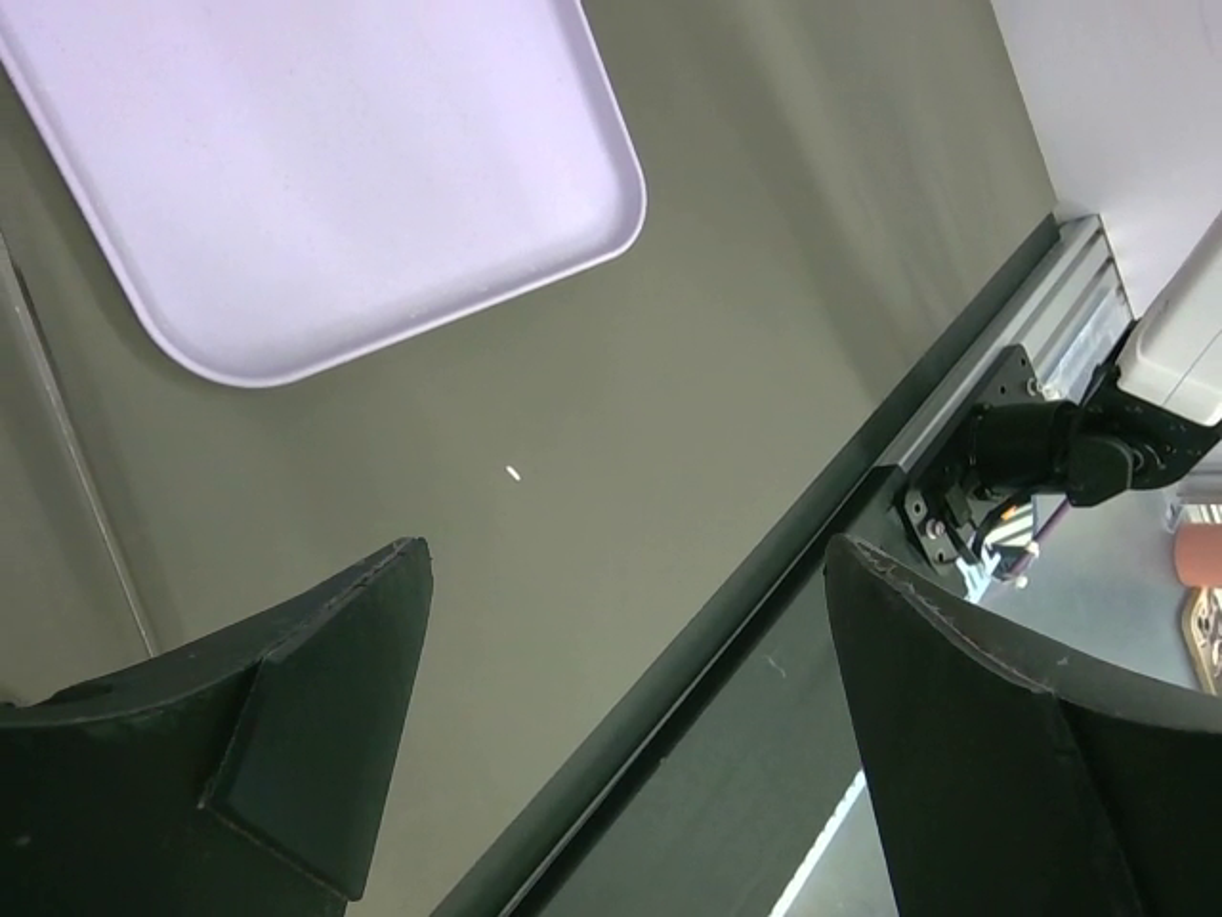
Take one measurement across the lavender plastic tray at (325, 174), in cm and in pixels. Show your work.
Real size ≈ 22.5 cm
Edges: (73, 193), (644, 193)
Size in pixels = 644 - 73 = 571 px
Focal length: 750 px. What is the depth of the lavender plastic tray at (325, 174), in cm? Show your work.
Distance = focal length × real size / size in pixels = 750 × 22.5 / 571 = 29.6 cm
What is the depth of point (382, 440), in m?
0.288
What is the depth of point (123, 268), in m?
0.233
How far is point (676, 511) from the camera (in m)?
0.375
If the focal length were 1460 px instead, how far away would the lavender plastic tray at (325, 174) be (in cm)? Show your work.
Distance = focal length × real size / size in pixels = 1460 × 22.5 / 571 = 57.5 cm
